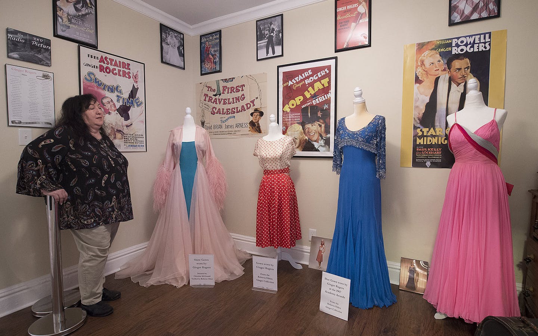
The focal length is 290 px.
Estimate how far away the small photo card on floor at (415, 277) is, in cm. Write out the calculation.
Edge pixels: (415, 259), (410, 291)
Real size ≈ 26.1 cm
Size in pixels = √((415 − 410)² + (291 − 259)²) = 32 px
Depth = focal length × real size ÷ size in pixels = 290 × 26.1 ÷ 32 = 236.5 cm
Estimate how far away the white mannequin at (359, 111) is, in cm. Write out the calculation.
Edge pixels: (358, 87), (358, 130)
Real size ≈ 32.5 cm
Size in pixels = 130 − 87 = 43 px
Depth = focal length × real size ÷ size in pixels = 290 × 32.5 ÷ 43 = 219.2 cm
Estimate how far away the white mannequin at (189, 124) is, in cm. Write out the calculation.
Edge pixels: (189, 107), (188, 142)
Real size ≈ 32.1 cm
Size in pixels = √((189 − 188)² + (142 − 107)²) = 35 px
Depth = focal length × real size ÷ size in pixels = 290 × 32.1 ÷ 35 = 266.0 cm
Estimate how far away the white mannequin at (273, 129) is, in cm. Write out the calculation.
Edge pixels: (272, 114), (272, 141)
Real size ≈ 24.5 cm
Size in pixels = 141 − 114 = 27 px
Depth = focal length × real size ÷ size in pixels = 290 × 24.5 ÷ 27 = 263.1 cm
